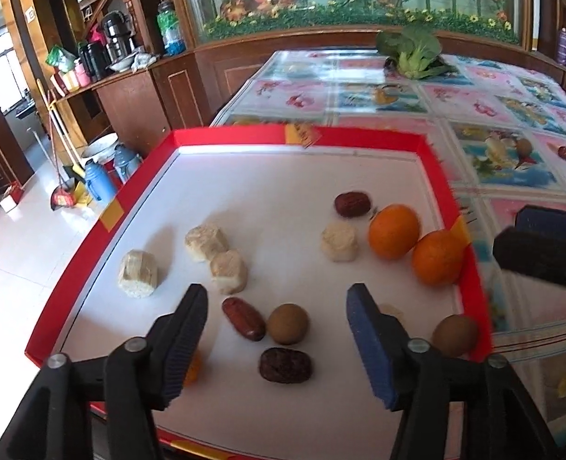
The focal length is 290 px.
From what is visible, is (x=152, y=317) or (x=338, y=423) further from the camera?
(x=152, y=317)

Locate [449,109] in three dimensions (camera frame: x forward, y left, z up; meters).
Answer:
(0.318, -0.229, 0.161)

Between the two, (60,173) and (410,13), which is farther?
(60,173)

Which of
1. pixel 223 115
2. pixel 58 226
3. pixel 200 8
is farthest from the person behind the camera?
pixel 58 226

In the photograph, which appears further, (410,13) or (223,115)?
(410,13)

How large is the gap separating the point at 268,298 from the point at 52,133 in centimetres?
209.6

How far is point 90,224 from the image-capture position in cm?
143.3

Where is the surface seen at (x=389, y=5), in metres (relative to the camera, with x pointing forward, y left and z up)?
(0.931, -0.493, 1.009)

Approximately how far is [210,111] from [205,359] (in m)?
1.48

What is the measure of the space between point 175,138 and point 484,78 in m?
0.58

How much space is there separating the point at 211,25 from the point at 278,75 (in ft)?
3.36

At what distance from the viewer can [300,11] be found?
1.02 meters

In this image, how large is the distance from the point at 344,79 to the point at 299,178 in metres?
0.29

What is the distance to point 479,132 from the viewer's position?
0.27 metres

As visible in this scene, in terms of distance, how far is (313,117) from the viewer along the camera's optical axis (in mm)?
331

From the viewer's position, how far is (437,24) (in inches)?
36.05

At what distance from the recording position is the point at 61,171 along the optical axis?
1631 millimetres

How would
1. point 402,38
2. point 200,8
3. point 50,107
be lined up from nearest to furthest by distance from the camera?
point 402,38 < point 200,8 < point 50,107

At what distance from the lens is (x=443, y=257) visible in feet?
0.45

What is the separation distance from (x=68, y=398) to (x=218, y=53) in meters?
1.43

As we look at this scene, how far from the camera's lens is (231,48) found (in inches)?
44.31

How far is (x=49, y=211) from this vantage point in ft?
5.37

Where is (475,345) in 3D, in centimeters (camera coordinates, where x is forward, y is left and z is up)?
(11.0, -9.6, -5.9)
